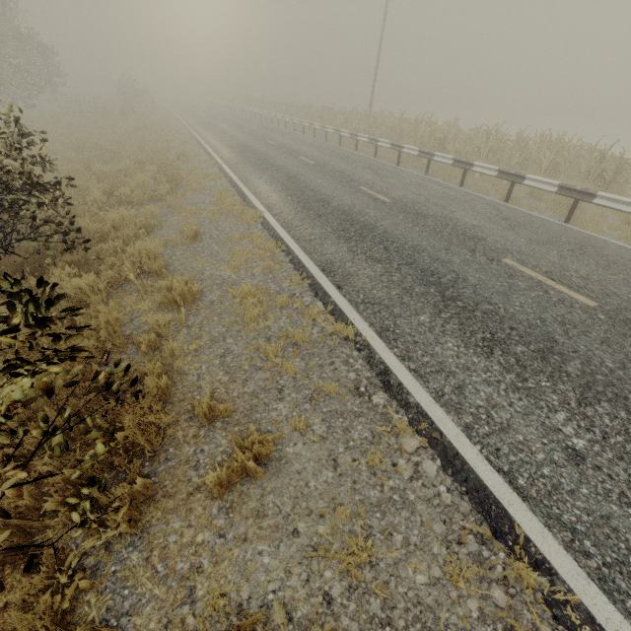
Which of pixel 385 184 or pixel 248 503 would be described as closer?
pixel 248 503

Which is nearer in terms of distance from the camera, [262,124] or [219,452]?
[219,452]

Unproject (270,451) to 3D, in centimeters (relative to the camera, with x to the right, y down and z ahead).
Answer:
(-42, 128, 298)

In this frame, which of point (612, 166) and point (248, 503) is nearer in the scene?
point (248, 503)

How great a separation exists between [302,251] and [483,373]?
4.21 meters

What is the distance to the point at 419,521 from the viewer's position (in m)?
2.72

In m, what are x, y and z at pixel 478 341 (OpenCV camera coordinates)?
(2.23, 0.36, 4.31)

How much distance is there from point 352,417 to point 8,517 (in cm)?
285

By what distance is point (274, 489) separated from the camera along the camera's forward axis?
2910 mm

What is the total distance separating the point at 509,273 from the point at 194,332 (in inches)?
220

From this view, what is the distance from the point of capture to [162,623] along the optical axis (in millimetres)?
2176

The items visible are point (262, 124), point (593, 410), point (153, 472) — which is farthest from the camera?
point (262, 124)

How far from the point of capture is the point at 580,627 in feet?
7.01

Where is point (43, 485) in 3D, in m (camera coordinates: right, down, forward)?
(-2.59, 1.62, 3.01)

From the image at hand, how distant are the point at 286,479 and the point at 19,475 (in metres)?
1.95

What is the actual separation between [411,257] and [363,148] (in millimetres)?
15772

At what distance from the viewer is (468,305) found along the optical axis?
5.00 meters

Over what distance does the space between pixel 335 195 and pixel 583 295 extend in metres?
6.83

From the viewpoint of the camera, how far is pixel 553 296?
5.20 metres

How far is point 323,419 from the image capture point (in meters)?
3.53

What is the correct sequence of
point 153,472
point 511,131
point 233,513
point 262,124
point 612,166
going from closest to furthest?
1. point 233,513
2. point 153,472
3. point 612,166
4. point 262,124
5. point 511,131

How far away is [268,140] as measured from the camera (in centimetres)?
1906

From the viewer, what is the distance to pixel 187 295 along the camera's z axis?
498 cm
